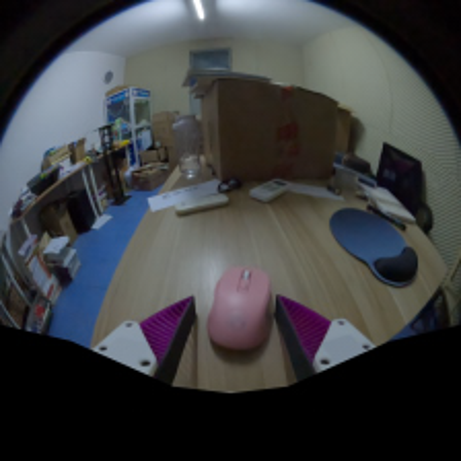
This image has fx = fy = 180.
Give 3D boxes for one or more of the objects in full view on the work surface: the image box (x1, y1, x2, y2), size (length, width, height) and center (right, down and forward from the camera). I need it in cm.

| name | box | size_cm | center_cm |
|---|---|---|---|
| pink computer mouse | [208, 268, 270, 350] | [8.9, 5.9, 3.9] | [1.2, 8.2, 17.4] |

